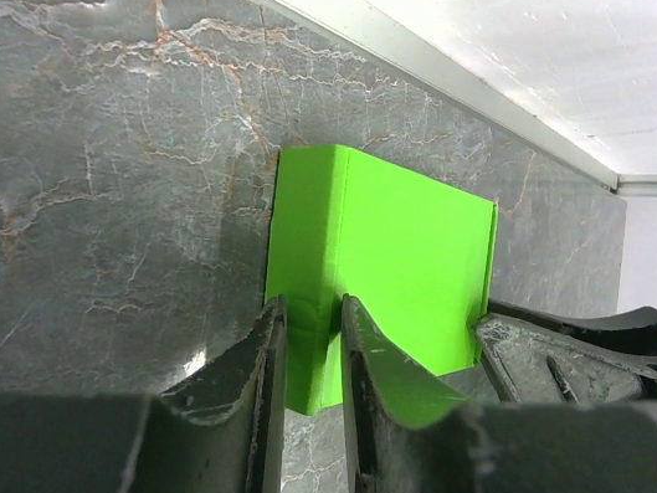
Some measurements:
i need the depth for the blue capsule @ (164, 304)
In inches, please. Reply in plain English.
I can't find the blue capsule in this picture.
Estimate how far from the lens point (294, 332) is. In inches, please. Reply in plain English.
Roughly 5.8 in.
Find the box and give the pixel.
(401, 262)
Where along the depth axis is point (396, 61), counting from the camera, in inches? Reply in plain English.
Somewhere near 8.0 in.
